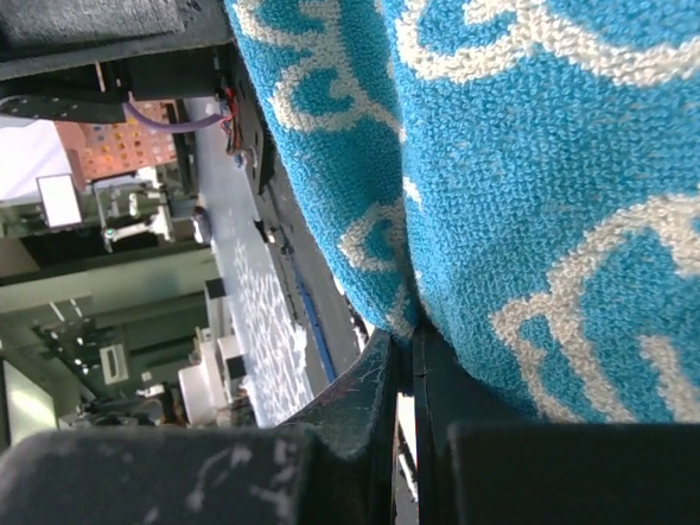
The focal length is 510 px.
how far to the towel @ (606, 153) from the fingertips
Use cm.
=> 9.3 centimetres
